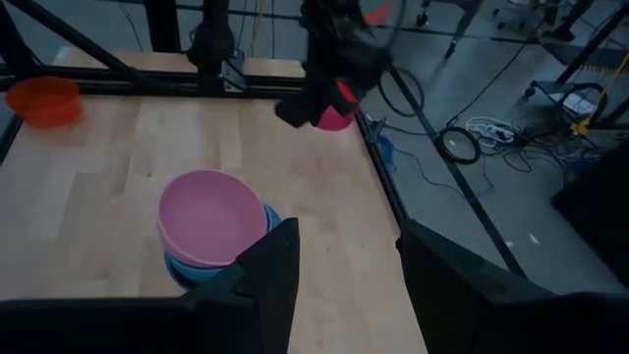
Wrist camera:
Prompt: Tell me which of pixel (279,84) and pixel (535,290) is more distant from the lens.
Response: pixel (279,84)

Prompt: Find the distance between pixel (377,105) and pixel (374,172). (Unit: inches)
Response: 62.3

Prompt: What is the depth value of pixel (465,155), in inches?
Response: 79.7

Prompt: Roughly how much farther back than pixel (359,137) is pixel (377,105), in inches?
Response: 55.5

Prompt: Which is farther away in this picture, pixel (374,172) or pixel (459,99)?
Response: pixel (459,99)

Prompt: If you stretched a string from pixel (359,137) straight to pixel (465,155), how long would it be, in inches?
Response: 57.9

